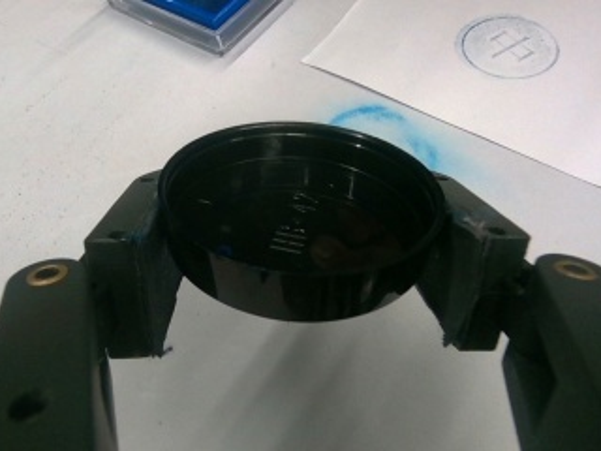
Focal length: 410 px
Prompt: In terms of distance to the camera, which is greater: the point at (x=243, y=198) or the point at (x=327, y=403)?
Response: The point at (x=327, y=403) is the more distant one.

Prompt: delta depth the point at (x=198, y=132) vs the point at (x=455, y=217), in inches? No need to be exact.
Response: 4 in, approximately.

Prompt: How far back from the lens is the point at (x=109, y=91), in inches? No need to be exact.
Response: Looks like 8 in.

